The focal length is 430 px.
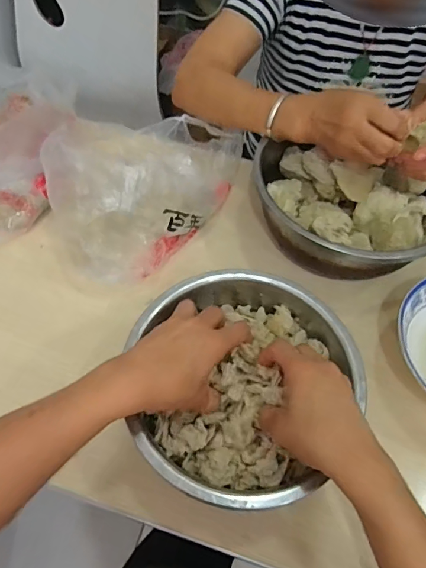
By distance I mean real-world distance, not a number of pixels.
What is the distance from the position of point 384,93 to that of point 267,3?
267 mm

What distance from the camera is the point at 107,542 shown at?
3.654 ft

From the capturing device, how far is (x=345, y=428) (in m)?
0.34

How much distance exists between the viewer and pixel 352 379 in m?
0.42

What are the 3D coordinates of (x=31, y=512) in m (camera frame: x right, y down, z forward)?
(-0.455, 0.573, 1.090)

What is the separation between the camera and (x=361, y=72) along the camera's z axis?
0.75 meters

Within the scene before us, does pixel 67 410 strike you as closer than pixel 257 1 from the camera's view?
Yes

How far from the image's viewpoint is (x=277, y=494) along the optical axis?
36.9cm

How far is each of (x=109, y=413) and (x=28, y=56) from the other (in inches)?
38.39

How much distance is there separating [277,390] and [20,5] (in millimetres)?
1012

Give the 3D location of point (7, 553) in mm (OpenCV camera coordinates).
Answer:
(-494, 649, 1046)

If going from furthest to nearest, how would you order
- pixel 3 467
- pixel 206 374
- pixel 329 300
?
pixel 329 300 > pixel 206 374 > pixel 3 467

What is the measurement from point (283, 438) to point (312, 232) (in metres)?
0.24

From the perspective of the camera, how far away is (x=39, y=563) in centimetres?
106.3

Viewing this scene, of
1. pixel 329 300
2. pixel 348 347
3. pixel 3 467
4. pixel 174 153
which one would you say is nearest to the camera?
pixel 3 467

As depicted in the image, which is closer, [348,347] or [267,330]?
[348,347]

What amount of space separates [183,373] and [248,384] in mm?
83

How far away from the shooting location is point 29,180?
57.8 cm

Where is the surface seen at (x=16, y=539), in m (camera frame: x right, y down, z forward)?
(-0.482, 0.625, 1.063)

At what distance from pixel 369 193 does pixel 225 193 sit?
199 millimetres

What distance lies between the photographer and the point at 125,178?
19.95 inches

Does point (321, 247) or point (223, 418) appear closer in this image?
point (223, 418)

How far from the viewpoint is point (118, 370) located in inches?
13.69
